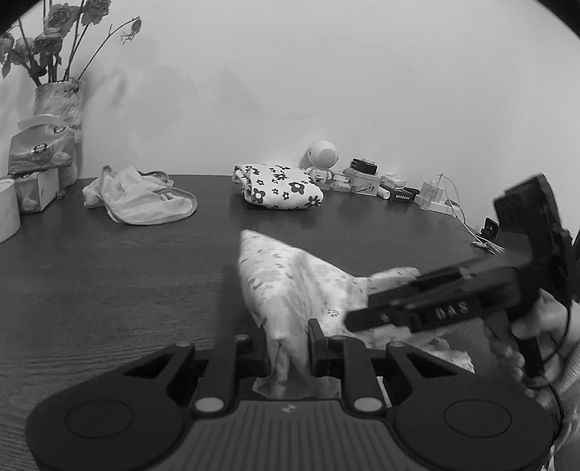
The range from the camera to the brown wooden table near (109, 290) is 0.222 m.
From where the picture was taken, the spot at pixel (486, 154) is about 1.008 m away.
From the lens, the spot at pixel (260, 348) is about 0.106 m away.
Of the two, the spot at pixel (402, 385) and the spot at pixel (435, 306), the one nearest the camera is the spot at pixel (402, 385).
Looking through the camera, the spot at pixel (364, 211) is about 0.613 m away.
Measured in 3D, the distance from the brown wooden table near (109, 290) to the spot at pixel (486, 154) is 1.519 m.
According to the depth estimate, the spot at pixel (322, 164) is 0.685 m from the camera.
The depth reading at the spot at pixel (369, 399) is 0.061 m.
